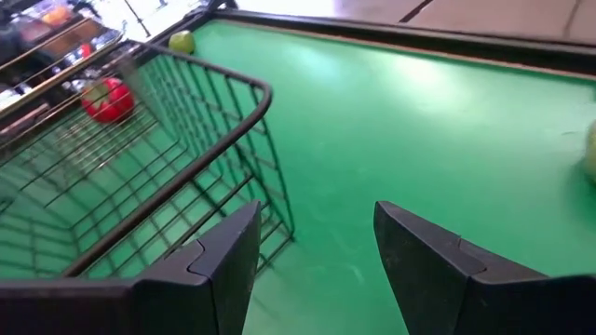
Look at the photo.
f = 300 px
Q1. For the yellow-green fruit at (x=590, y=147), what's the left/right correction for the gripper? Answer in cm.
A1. 16.8 cm right

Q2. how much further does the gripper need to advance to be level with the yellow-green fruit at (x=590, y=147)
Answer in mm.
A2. about 80 mm

